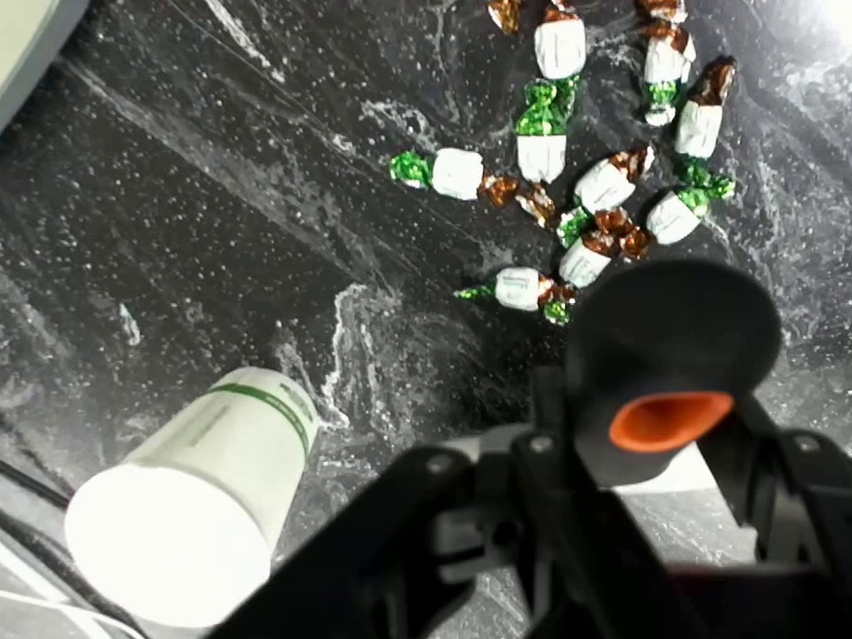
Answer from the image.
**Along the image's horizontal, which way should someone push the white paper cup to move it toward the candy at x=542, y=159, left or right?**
right

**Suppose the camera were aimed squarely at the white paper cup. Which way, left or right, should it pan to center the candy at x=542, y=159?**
right

